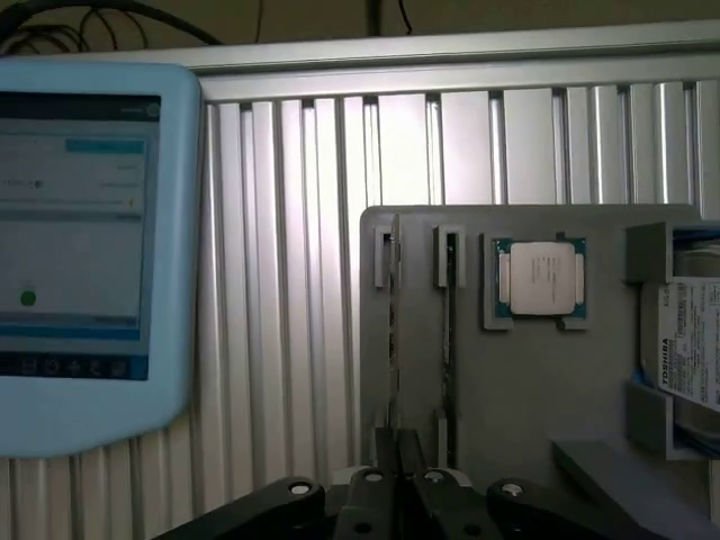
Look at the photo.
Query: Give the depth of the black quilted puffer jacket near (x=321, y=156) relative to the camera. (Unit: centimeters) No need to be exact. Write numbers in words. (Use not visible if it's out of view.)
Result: not visible
Query: In this image, is the ram near (x=393, y=339) over 40 centimetres away from the camera? (Use not visible if it's out of view.)
Result: no
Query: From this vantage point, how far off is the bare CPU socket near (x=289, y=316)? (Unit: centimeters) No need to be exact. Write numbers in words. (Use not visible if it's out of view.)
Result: not visible
